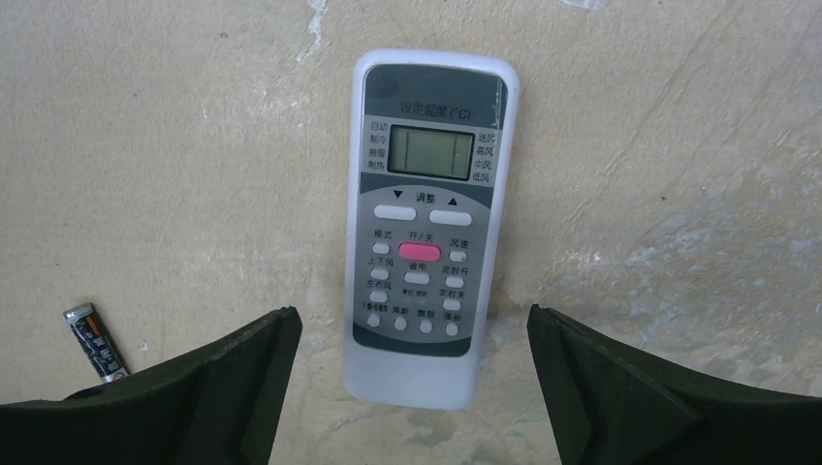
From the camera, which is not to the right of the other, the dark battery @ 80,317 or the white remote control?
the dark battery
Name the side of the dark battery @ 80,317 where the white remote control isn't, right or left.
left
